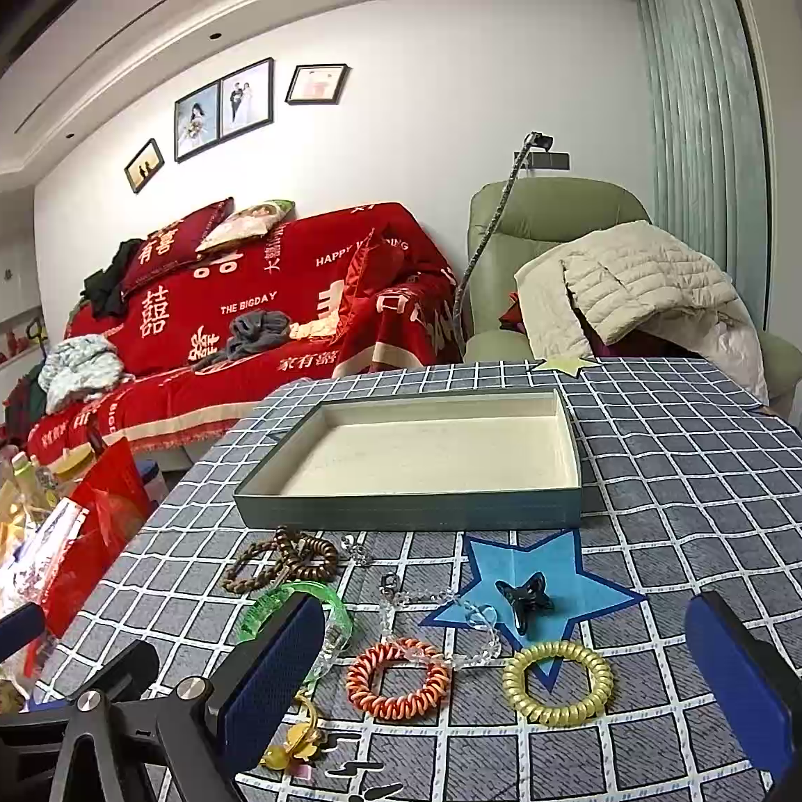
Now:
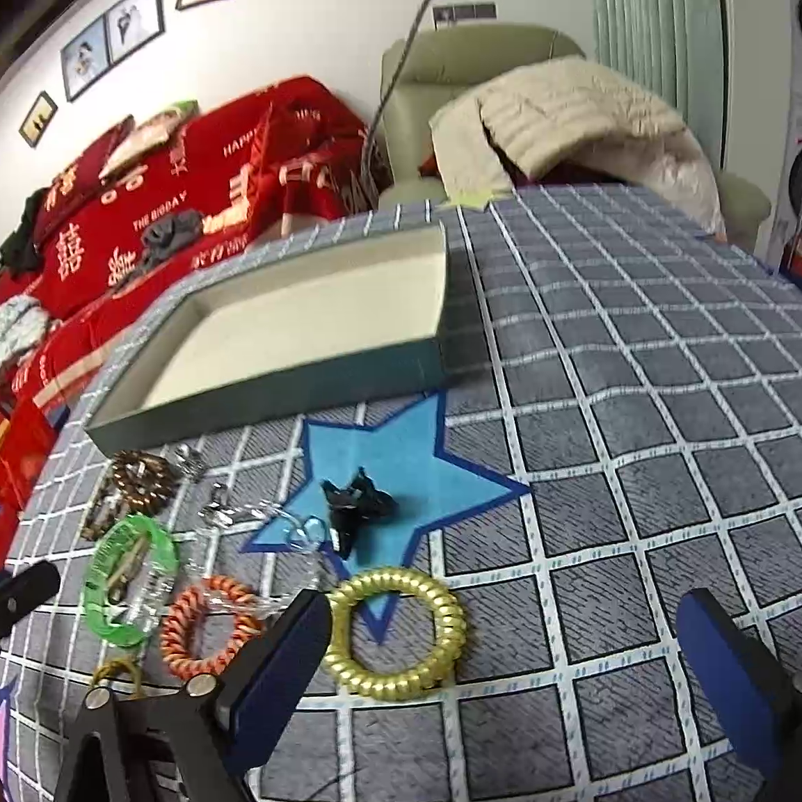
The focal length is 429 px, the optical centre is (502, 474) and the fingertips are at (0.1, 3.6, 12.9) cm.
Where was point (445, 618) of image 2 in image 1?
[600, 672]
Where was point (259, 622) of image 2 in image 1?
[455, 673]
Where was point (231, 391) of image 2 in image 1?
[387, 501]
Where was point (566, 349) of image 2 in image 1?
[660, 505]
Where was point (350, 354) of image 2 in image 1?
[503, 492]
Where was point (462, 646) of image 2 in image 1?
[611, 691]
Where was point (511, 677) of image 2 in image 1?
[643, 710]
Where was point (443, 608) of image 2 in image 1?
[598, 666]
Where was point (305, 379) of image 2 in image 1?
[462, 505]
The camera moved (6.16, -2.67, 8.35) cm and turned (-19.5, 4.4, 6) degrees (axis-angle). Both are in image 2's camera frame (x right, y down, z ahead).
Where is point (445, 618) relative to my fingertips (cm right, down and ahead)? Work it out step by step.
Match in image 1: (600, 672)
Lens distortion: too large to triangulate
Estimated depth ≈ 14.4 cm
Right of the camera ≈ -2.0 cm
Down from the camera ≈ 5.0 cm
From the fingertips = (right, down, depth) - fingertips = (-2.0, 5.0, 14.4) - (0.1, 3.6, 12.9) = (-2.1, 1.4, 1.5) cm
Is that point where the fingertips would close? maybe
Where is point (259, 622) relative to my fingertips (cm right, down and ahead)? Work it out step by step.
Match in image 1: (455, 673)
Lens distortion: too large to triangulate
Estimated depth ≈ 14.7 cm
Right of the camera ≈ -9.9 cm
Down from the camera ≈ 6.0 cm
From the fingertips = (right, down, depth) - fingertips = (-9.9, 6.0, 14.7) - (0.1, 3.6, 12.9) = (-10.0, 2.4, 1.8) cm
Is that point where the fingertips would close? no
